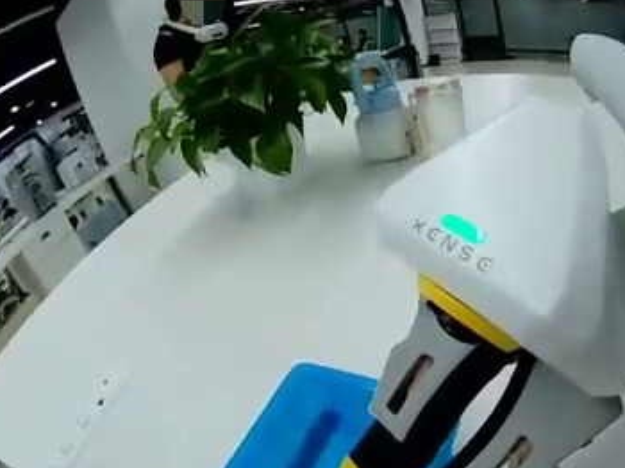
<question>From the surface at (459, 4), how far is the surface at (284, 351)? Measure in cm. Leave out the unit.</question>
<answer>596.8</answer>
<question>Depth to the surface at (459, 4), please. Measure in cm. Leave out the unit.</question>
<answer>458.0</answer>
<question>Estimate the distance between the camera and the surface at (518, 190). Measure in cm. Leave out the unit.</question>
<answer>6.0</answer>
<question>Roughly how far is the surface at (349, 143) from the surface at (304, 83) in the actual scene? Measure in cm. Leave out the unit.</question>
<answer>31.8</answer>
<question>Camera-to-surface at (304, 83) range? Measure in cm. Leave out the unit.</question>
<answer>54.2</answer>
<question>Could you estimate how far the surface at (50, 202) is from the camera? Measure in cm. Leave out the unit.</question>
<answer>261.7</answer>
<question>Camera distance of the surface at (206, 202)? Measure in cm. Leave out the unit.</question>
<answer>81.7</answer>
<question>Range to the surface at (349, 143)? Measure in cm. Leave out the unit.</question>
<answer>84.5</answer>
